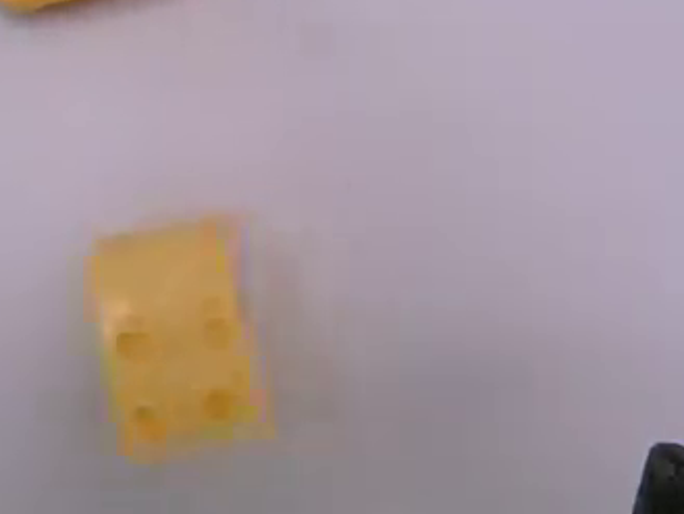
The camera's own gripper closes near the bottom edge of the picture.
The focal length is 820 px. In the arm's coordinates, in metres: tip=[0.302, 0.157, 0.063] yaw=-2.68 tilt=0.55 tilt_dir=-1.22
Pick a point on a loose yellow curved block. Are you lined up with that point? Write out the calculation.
Loose yellow curved block: at (175, 338)
Going straight down, the gripper lands at: (218, 400)
Gap right in the picture ≈ -0.009 m
Gap up in the picture ≈ 0.013 m
Picture right, in the arm's axes = (cos(yaw), sin(yaw)) = (cos(-2.68), sin(-2.68)) = (-0.895, -0.445)
Picture up, in the arm's axes = (-sin(yaw), cos(yaw)) = (0.445, -0.895)
Move = gap right × picture right + gap up × picture up = -0.009 × (-0.895, -0.445) + 0.013 × (0.445, -0.895) = (0.014, -0.008) m
Goal = tip + move = (0.302, 0.157) + (0.014, -0.008) = (0.316, 0.149) m
Length of the move = √(0.014² + (-0.008)²) = 0.016 m
Lined up (within 0.02 m)? 0.016 < 0.02, so yes
